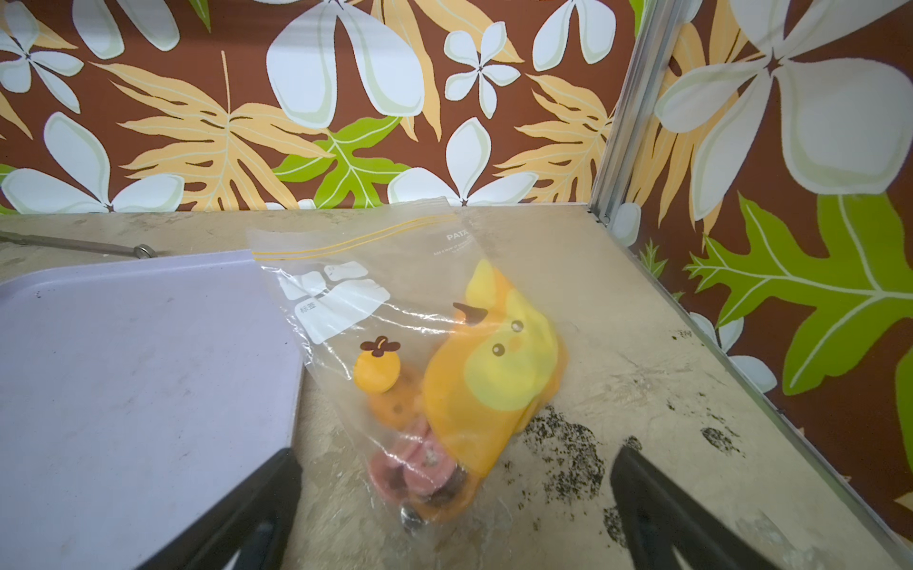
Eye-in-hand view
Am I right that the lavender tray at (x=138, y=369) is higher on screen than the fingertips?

yes

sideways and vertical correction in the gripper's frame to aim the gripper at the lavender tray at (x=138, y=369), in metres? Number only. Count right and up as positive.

(-0.232, -0.068)

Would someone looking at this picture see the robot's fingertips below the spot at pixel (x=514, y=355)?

yes

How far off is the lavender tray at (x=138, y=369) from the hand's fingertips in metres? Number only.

0.269

